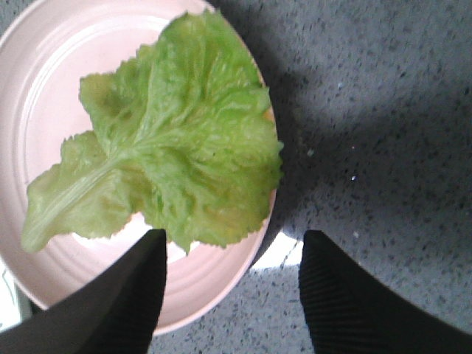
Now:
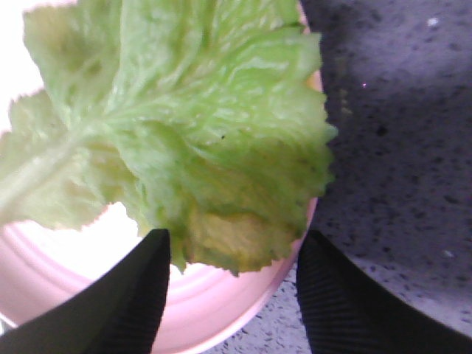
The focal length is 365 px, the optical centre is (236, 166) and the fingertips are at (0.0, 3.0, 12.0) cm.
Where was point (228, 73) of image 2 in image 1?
[216, 112]
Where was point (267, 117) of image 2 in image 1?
[240, 138]
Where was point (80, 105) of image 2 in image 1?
[117, 138]
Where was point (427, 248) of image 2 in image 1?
[342, 231]
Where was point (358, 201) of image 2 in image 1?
[297, 200]
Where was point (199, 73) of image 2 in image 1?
[198, 114]
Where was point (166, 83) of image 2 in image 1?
[176, 121]
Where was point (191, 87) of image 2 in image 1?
[193, 123]
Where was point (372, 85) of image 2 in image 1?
[304, 123]
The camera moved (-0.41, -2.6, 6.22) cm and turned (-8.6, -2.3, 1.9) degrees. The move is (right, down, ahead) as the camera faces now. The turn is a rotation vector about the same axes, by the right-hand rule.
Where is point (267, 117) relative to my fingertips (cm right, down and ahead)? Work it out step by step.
Match in image 1: (240, 138)
Lens distortion: small
With the camera's turn undone = (240, 138) rotated by (8.6, 2.3, -1.9) degrees = (253, 81)
Disparity in y = 81 − 117 = -36 px
Pixels from centre = 81 − 166 = -85 px
Depth = (focal length × move down − pixels from centre × move ahead) / disparity = (365 × (-2.6) − (-85) × 6.22) / (-36) = (-949 − (-528.7)) / (-36) = -420.3 / (-36) = 11.7 cm
Right of the camera = (x − centre x) × depth / focal length = (267 − 236) × 11.7 / 365 = 1.0 cm
Down from the camera = (y − centre y) × depth / focal length = (117 − 166) × 11.7 / 365 = -1.6 cm
Offset = (right, down, depth) − fingertips = (1.0, -1.6, 11.7) − (0.0, 3.0, 12.0) = (1.0, -4.6, -0.3) cm
Would the fingertips close on that exact spot? no
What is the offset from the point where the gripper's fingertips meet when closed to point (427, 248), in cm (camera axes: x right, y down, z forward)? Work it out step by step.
Match in image 1: (342, 231)
Lens distortion: small
With the camera's turn undone = (342, 231) rotated by (8.6, 2.3, -1.9) degrees = (358, 172)
Disparity in y = 172 − 248 = -76 px
Pixels from centre = 172 − 166 = 6 px
Depth = (focal length × move down − pixels from centre × move ahead) / disparity = (365 × (-2.6) − 6 × 6.22) / (-76) = (-949 − 37.32) / (-76) = -986.32 / (-76) = 13.0 cm
Right of the camera = (x − centre x) × depth / focal length = (427 − 236) × 13.0 / 365 = 6.8 cm
Down from the camera = (y − centre y) × depth / focal length = (248 − 166) × 13.0 / 365 = 2.9 cm
Offset = (right, down, depth) − fingertips = (6.8, 2.9, 13.0) − (0.0, 3.0, 12.0) = (6.8, -0.1, 1.0) cm
Would the fingertips close on that exact spot? no
